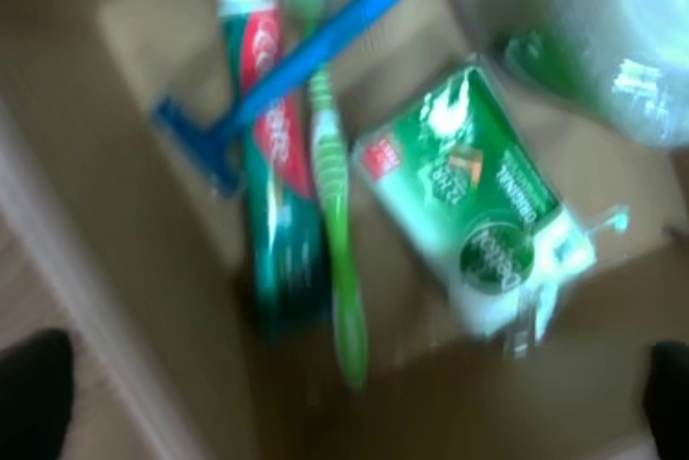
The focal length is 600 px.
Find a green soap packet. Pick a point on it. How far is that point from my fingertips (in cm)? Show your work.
Where the fingertips would meet: pixel (359, 360), depth ~ 9.5 cm
Green soap packet: pixel (495, 230), depth ~ 21.4 cm
Ahead = object depth - fingertip depth = 21.4 - 9.5 = 11.9 cm
Right of the fingertips ~ 4.7 cm
Down from the fingertips ~ -0.4 cm
Distance = sqrt(ahead**2 + right**2 + down**2) = sqrt(11.9**2 + 4.7**2 + (-0.4)**2) = 12.8 cm
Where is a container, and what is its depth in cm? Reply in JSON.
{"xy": [54, 17], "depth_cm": 18.7}
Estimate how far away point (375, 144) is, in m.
0.211
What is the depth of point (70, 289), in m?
0.140
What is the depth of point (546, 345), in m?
0.222
